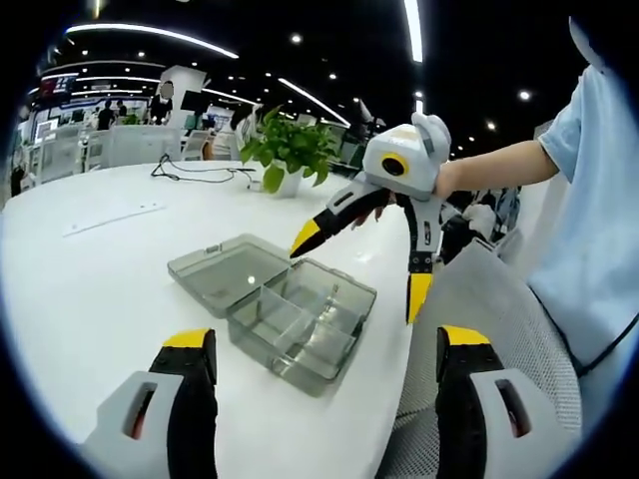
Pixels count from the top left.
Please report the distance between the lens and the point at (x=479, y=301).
Looks like 24 centimetres.

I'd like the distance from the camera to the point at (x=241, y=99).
Roughly 436 centimetres.

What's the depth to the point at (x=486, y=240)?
Approximately 216 centimetres.

